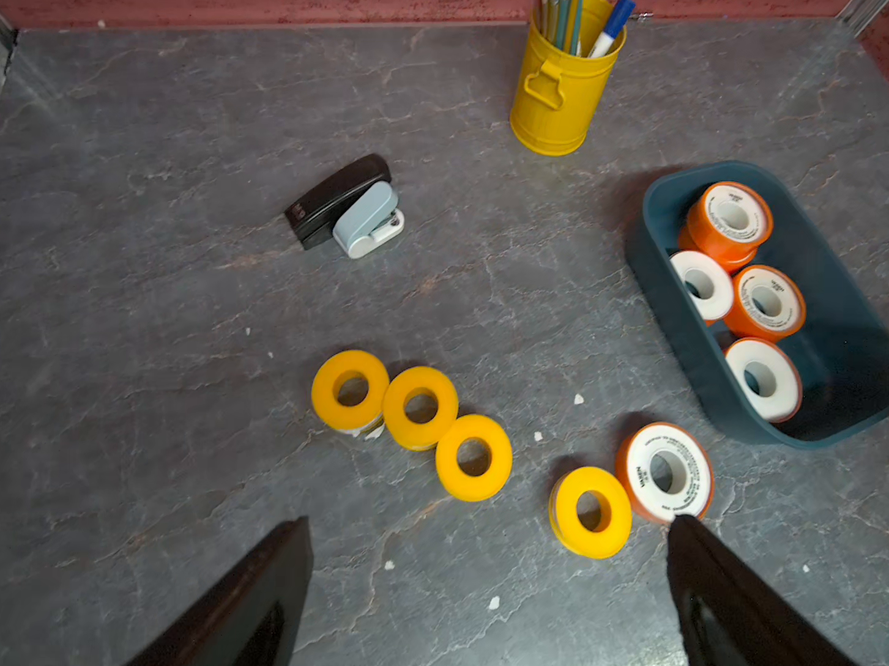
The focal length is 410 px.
Q1. Which of the orange sealing tape roll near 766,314 or the stapler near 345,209 leaves more empty space between itself and the top of the image?
A1. The orange sealing tape roll

Q2. To touch the stapler and then the orange sealing tape roll, should the gripper travel to the left or right?
A2. Right

Q3. Seen from in front of a backlit sign showing this photo, does the orange sealing tape roll appear to the left or right of the stapler?
A3. Right

Q4. If someone looks at a mirrored copy of this photo, which side, right or left, should they search for the teal storage box near 843,351?
A4. Left

